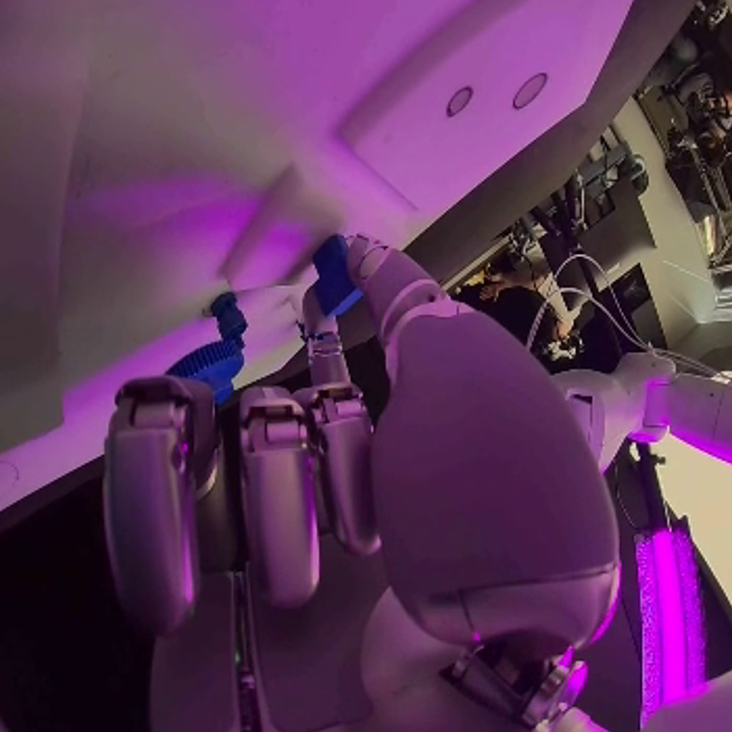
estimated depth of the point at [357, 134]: 81 millimetres.
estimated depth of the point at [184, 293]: 101 millimetres.
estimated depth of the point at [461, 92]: 81 millimetres.
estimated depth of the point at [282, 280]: 133 millimetres.
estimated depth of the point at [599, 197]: 954 millimetres.
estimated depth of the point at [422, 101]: 77 millimetres.
